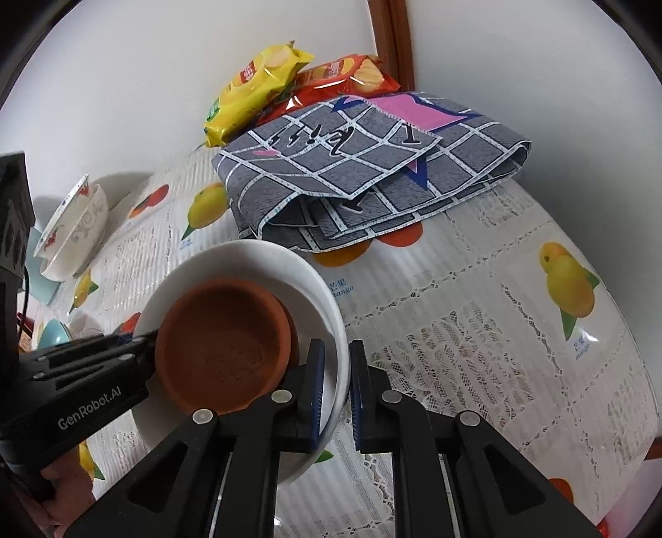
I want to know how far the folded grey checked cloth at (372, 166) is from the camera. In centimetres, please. 17.7 cm
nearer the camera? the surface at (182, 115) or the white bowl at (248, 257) the white bowl at (248, 257)
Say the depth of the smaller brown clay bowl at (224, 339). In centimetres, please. 13.0 cm
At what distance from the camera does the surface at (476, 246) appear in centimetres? 16.1 cm
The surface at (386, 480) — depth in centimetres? 10.4 cm
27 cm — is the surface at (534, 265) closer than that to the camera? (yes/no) yes
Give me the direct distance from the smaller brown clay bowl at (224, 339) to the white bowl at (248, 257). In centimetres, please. 4.9 cm
